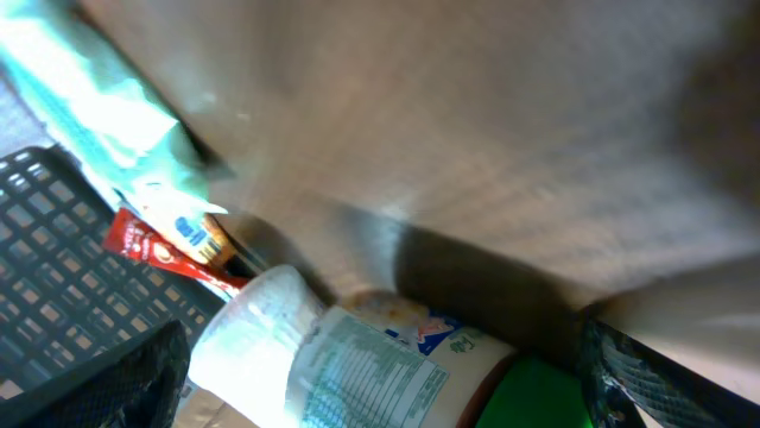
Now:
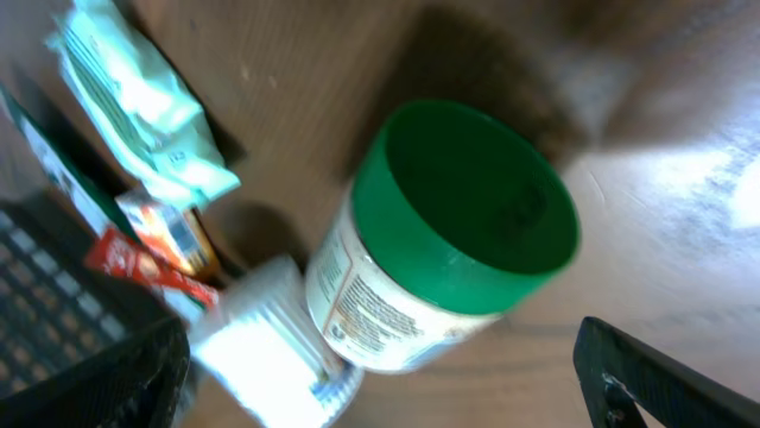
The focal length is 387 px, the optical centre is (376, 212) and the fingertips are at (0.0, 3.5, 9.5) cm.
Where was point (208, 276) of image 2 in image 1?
[223, 263]
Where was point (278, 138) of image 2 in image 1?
[261, 166]
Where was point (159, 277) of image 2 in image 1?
[172, 264]
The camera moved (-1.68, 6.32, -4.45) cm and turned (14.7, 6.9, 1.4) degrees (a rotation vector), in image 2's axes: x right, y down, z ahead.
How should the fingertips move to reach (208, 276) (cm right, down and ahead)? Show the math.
Same point in image 1: (223, 263)
Lens distortion: small
Corrected for the turn = (223, 263) rotated by (-14.7, -6.9, -1.4) degrees = (155, 382)
Shift in y = 382 - 276 = 106 px
Pixels from centre = 382 - 212 = 170 px
Depth = (focal length * move down - pixels from centre * move ahead) / shift = (387 * 6.32 - 170 * (-4.45)) / 106 = (2445.84 - (-756.5)) / 106 = 3202.34 / 106 = 30.2 cm
Right of the camera: about -13.3 cm
Down from the camera: about 5.1 cm
Offset = (right, down, depth) - fingertips = (-13.3, 5.1, 30.2) - (0.0, 3.5, 9.5) = (-13.3, 1.6, 20.7) cm
If I closed now, would that point be between the fingertips? no
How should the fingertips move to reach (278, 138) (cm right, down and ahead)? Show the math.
Same point in image 1: (261, 166)
Lens distortion: small
Corrected for the turn = (261, 166) rotated by (-14.7, -6.9, -1.4) degrees = (207, 270)
Shift in y = 270 - 138 = 132 px
Pixels from centre = 270 - 212 = 58 px
Depth = (focal length * move down - pixels from centre * move ahead) / shift = (387 * 6.32 - 58 * (-4.45)) / 132 = (2445.84 - (-258.1)) / 132 = 2703.94 / 132 = 20.5 cm
Right of the camera = (x - centre x) * depth / focal length = (278 - 376) * 20.5 / 387 = -5.2 cm
Down from the camera = (y - centre y) * depth / focal length = (138 - 212) * 20.5 / 387 = -3.9 cm
Offset = (right, down, depth) - fingertips = (-5.2, -3.9, 20.5) - (0.0, 3.5, 9.5) = (-5.2, -7.4, 11.0) cm
If I closed now, would that point be between the fingertips? no
